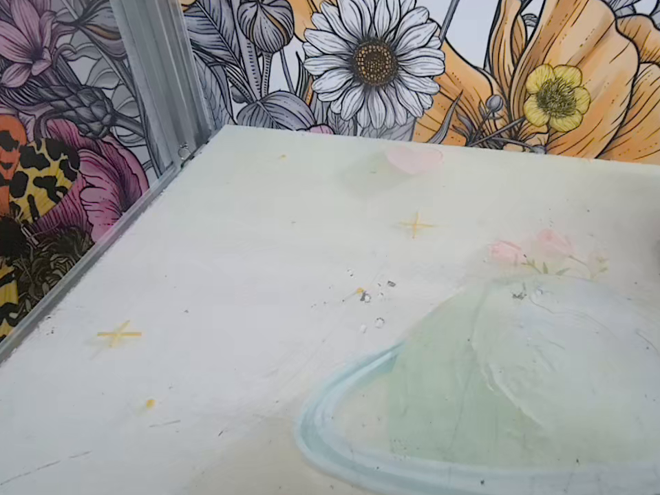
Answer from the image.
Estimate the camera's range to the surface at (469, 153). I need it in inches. Around 16.2 inches
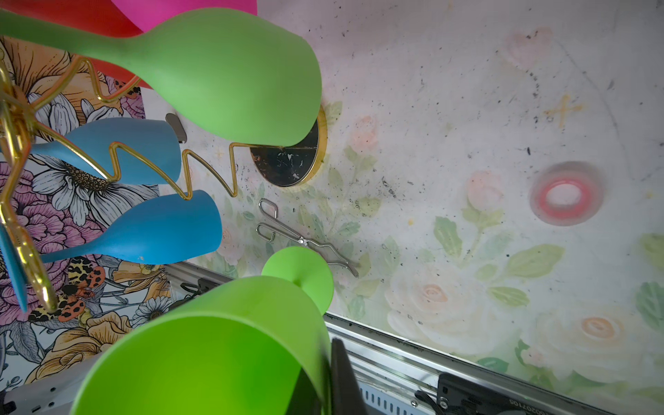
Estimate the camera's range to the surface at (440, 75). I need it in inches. Around 10.3 inches
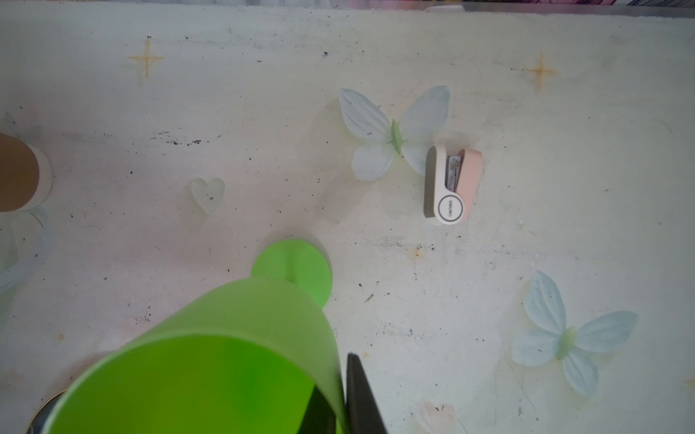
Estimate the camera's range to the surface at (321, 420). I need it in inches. Around 2.5 inches
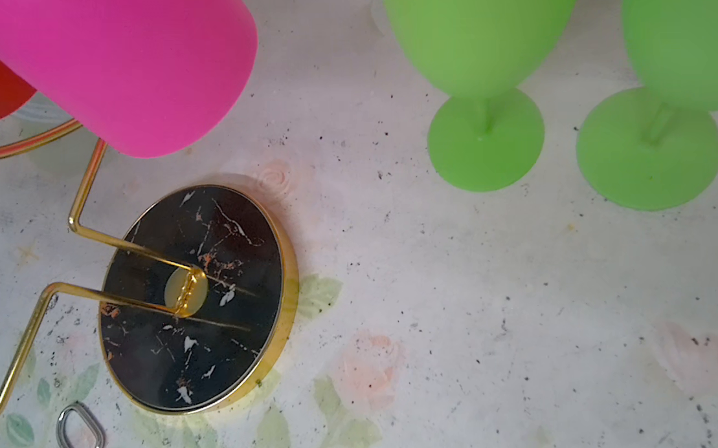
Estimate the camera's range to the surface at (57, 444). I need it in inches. Around 12.8 inches
